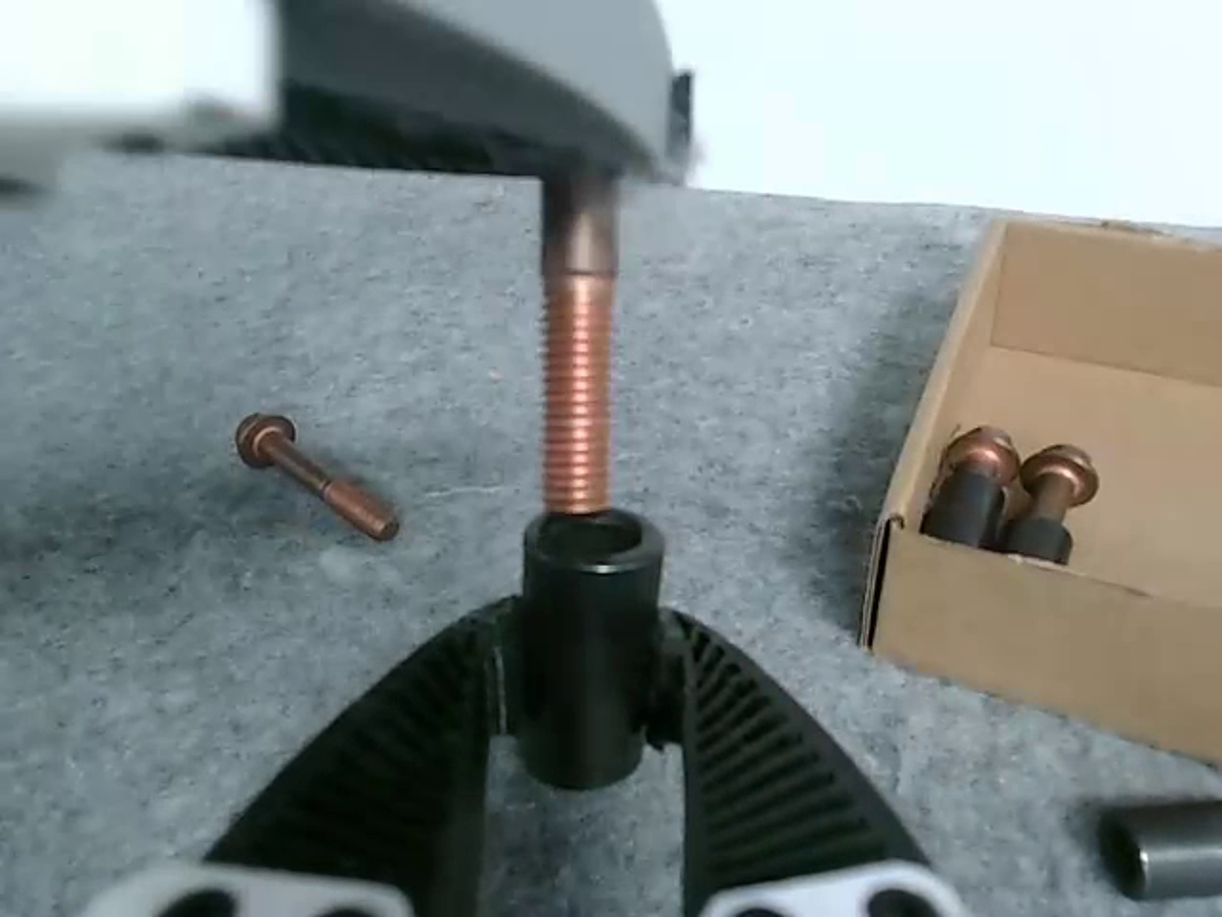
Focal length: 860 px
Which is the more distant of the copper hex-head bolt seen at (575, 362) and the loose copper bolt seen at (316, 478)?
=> The loose copper bolt sits farther back.
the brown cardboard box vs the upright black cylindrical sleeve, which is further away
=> That's the brown cardboard box.
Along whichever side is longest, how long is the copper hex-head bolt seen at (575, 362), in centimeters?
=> About 4.2 centimeters.
